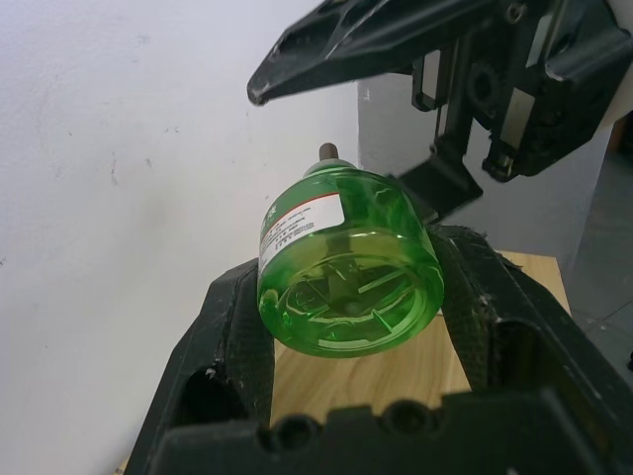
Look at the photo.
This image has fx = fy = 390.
the green bottle est. width: 38 millimetres
the green bottle observed depth: 84 millimetres
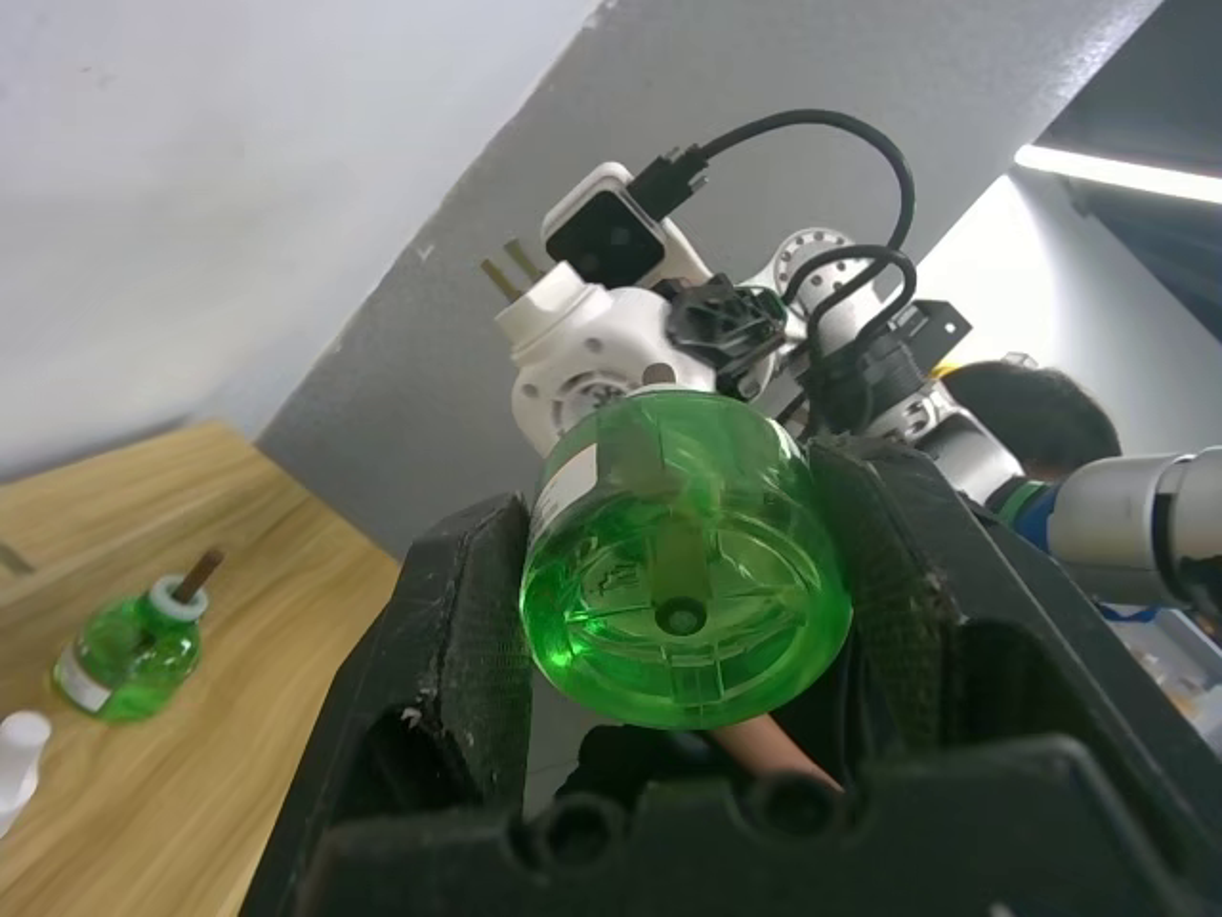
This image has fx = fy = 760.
the green bottle located at (x=684, y=600) observed depth: 98 millimetres
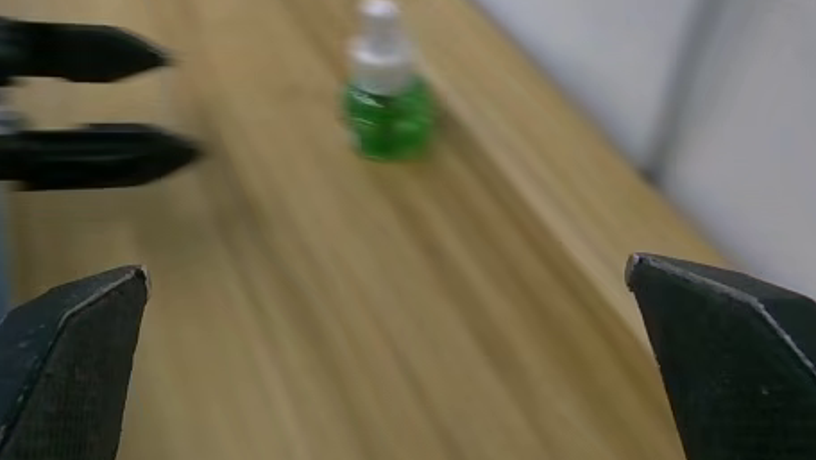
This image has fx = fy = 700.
the white cap located at (x=382, y=51) observed depth: 313 millimetres
